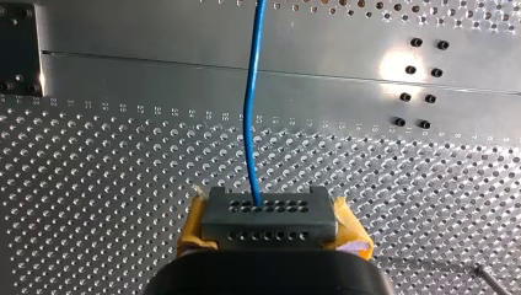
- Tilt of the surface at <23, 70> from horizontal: 3°
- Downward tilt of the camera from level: 74°
